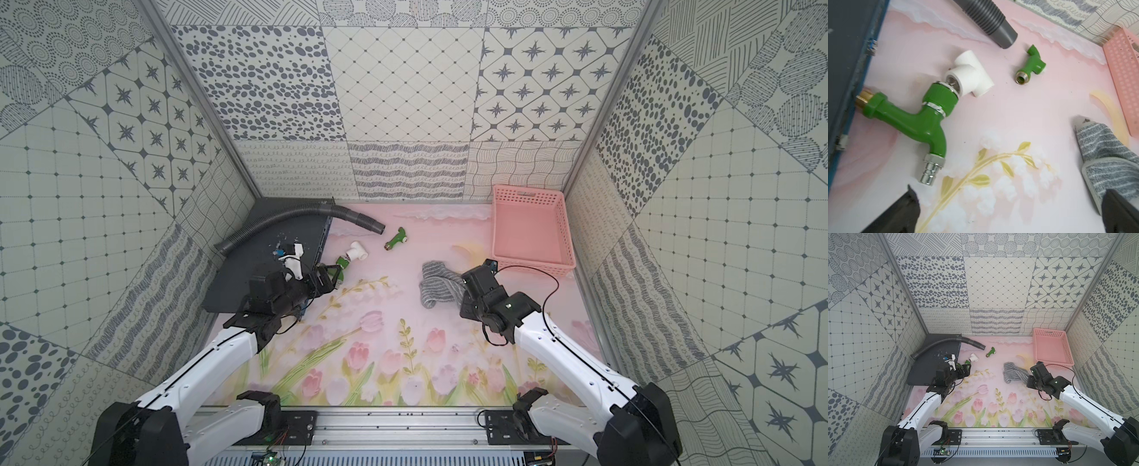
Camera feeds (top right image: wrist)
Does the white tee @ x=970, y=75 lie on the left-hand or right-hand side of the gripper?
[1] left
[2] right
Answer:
[1] left
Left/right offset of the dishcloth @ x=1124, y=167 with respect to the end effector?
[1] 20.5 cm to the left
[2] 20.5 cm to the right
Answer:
[2] 20.5 cm to the right
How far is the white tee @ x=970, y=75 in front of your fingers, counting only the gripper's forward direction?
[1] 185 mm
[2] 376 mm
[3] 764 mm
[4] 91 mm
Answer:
[1] 185 mm
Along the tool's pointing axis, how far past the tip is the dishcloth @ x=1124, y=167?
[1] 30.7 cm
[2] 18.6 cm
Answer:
[2] 18.6 cm
